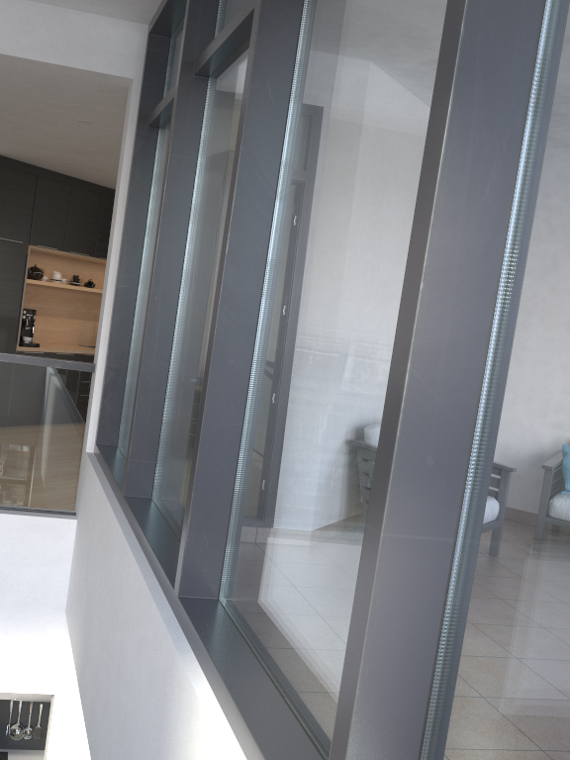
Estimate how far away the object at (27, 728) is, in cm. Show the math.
Edge pixels: (20, 700), (20, 740)
Real size: about 34.1 cm
Size in pixels = 740 - 700 = 40 px
Focal length: about 880 px
Depth = focal length * real size / size in pixels = 880 * 34.1 / 40 = 750.2 cm
